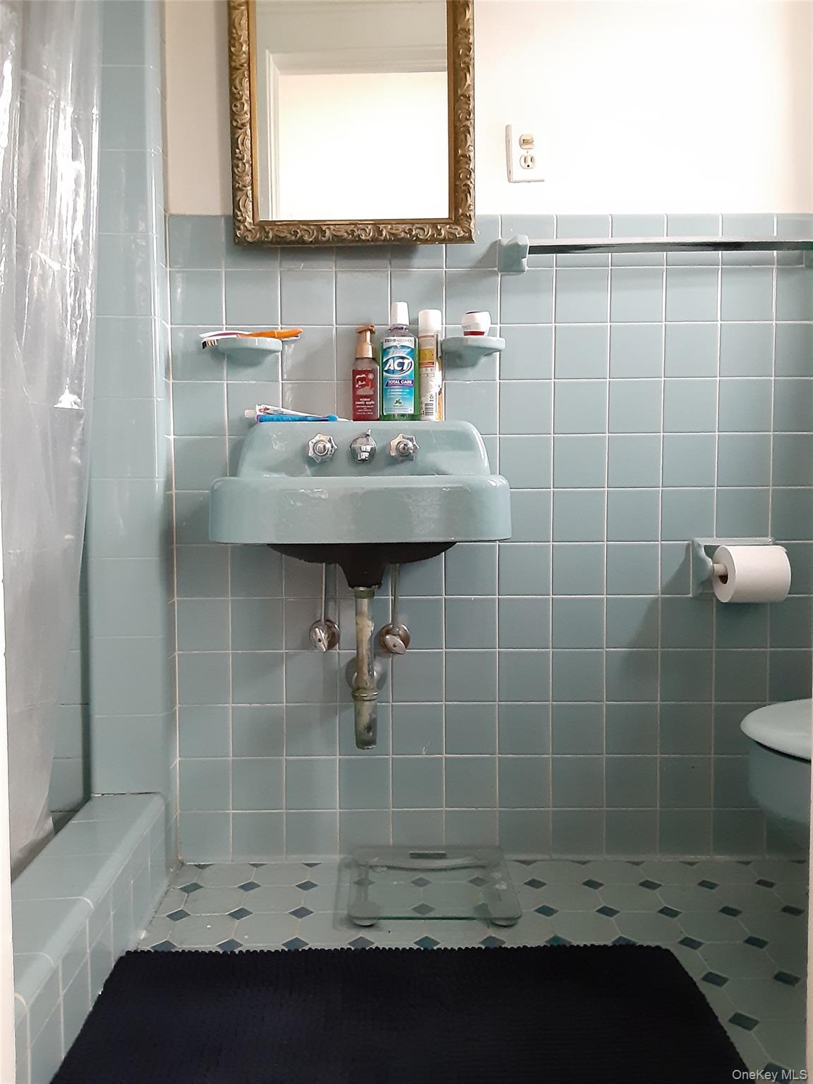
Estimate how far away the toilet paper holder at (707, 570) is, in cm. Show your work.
Opposite edges: (689, 543), (772, 543)
Physical size ~ 16.6 cm
Apparent size = 772 - 689 = 83 px
Focal length ~ 840 px
Depth = focal length * physical size / apparent size = 840 * 16.6 / 83 = 168.0 cm
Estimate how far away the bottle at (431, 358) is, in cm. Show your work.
Opposite edges: (429, 309), (431, 421)
Physical size ~ 22.1 cm
Apparent size = sqrt((431 - 429)**2 + (421 - 309)**2) = 112 px
Depth = focal length * physical size / apparent size = 840 * 22.1 / 112 = 165.8 cm
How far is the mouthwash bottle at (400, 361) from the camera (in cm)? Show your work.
Opposite edges: (399, 302), (398, 420)
Physical size ~ 23.2 cm
Apparent size = sqrt((399 - 398)**2 + (420 - 302)**2) = 118 px
Depth = focal length * physical size / apparent size = 840 * 23.2 / 118 = 165.2 cm
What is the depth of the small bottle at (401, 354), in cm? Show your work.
Opposite edges: (398, 302), (398, 421)
Physical size ~ 23.2 cm
Apparent size = 421 - 302 = 119 px
Depth = focal length * physical size / apparent size = 840 * 23.2 / 119 = 163.8 cm
